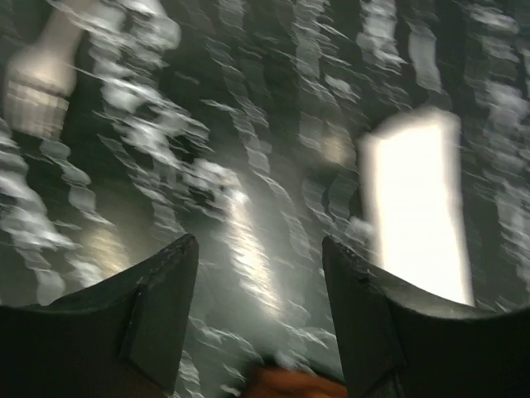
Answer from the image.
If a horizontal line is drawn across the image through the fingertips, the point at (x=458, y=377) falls below it.
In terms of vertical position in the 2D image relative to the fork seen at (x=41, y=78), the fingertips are further down.
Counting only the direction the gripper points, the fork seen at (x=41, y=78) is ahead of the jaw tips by 0.124 meters.
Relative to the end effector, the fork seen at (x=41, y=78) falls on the left.
